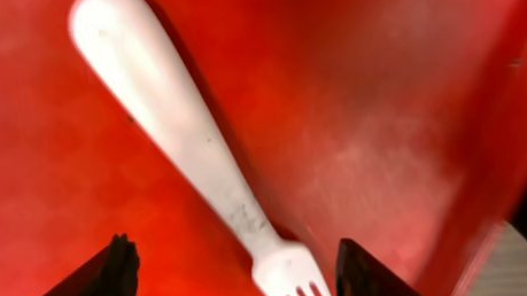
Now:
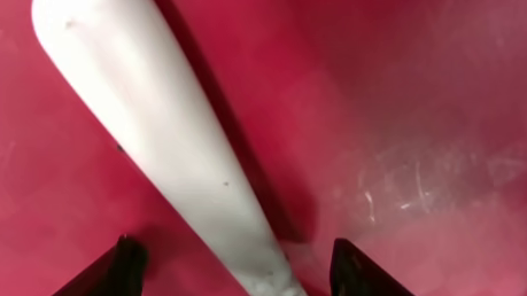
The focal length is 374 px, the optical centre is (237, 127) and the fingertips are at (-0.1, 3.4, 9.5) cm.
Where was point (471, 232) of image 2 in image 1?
[389, 174]
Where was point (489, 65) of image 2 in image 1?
[387, 51]
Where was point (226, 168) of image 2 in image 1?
[210, 130]
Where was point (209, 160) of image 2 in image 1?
[198, 124]
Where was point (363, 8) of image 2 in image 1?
[297, 14]
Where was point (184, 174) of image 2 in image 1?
[179, 135]
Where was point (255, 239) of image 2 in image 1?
[230, 179]
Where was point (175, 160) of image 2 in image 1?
[172, 125]
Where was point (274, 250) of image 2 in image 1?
[246, 191]
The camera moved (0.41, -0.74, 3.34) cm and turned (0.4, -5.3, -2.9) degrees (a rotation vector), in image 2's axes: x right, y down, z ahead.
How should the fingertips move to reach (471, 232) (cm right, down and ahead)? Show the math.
Same point in image 1: (389, 174)
Lens distortion: small
Corrected for the turn = (389, 174) rotated by (-0.4, 5.3, 2.9) degrees = (428, 188)
Disparity in y = 188 - 232 = -44 px
Pixels from centre = 188 - 127 = 61 px
Depth = (focal length * move down - pixels from centre * move ahead) / disparity = (374 * (-0.74) - 61 * 3.34) / (-44) = (-276.76 - 203.74) / (-44) = -480.5 / (-44) = 10.9 cm
Right of the camera = (x - centre x) * depth / focal length = (471 - 237) * 10.9 / 374 = 6.8 cm
Down from the camera = (y - centre y) * depth / focal length = (232 - 127) * 10.9 / 374 = 3.1 cm
Offset = (right, down, depth) - fingertips = (6.8, 3.1, 10.9) - (-0.1, 3.4, 9.5) = (6.9, -0.3, 1.4) cm
Between the fingers? no
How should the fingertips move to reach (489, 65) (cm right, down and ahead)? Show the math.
Same point in image 1: (387, 51)
Lens distortion: small
Corrected for the turn = (387, 51) rotated by (-0.4, 5.3, 2.9) degrees = (432, 59)
Disparity in x = 432 - 489 = -57 px
Pixels from centre = 432 - 237 = 195 px
Depth = (focal length * move right - pixels from centre * move ahead) / disparity = (374 * 0.41 - 195 * 3.34) / (-57) = (153.34 - 651.3) / (-57) = -497.96 / (-57) = 8.7 cm
Right of the camera = (x - centre x) * depth / focal length = (489 - 237) * 8.7 / 374 = 5.9 cm
Down from the camera = (y - centre y) * depth / focal length = (65 - 127) * 8.7 / 374 = -1.4 cm
Offset = (right, down, depth) - fingertips = (5.9, -1.4, 8.7) - (-0.1, 3.4, 9.5) = (6.0, -4.8, -0.8) cm
Between the fingers? no
